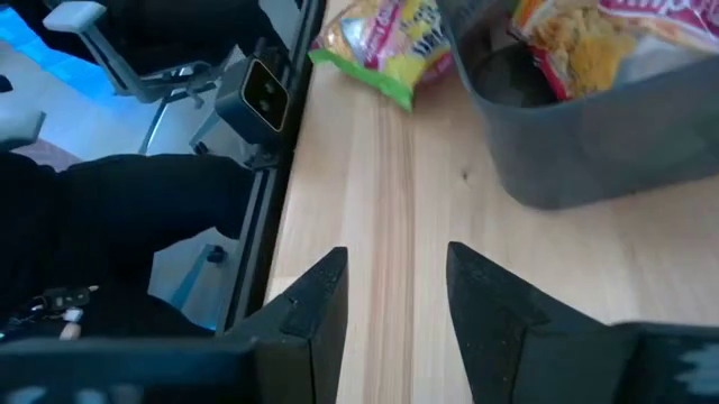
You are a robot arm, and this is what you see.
How far back from the lens is the point at (437, 290)? No need to be exact. Tell me briefly.
Somewhere near 18 centimetres.
Which is at less depth: the point at (643, 239) or the point at (78, 126)? Tell me briefly.
The point at (643, 239) is nearer.
So how far away from us is the point at (165, 91) in this picture? No need to be exact. Tell me briefly.
131 centimetres.
Work out how far the point at (502, 56) is from the camera's viewpoint. No need to be exact. Tell me briefly.
Roughly 23 centimetres from the viewpoint.
Work out how far the point at (469, 306) is from the camera's viewpoint. No need to be exact. Tell me briefly.
9 centimetres or so.
dist the point at (469, 306) to the point at (692, 200)? No need to be exact. Tell me briefly.
Straight line: 14 centimetres.
does the camera sit more than 36 centimetres from the point at (692, 200)
no
Distance, the point at (437, 290) to the point at (643, 239)? No need to be exact. Tell me briefly.
Roughly 9 centimetres.
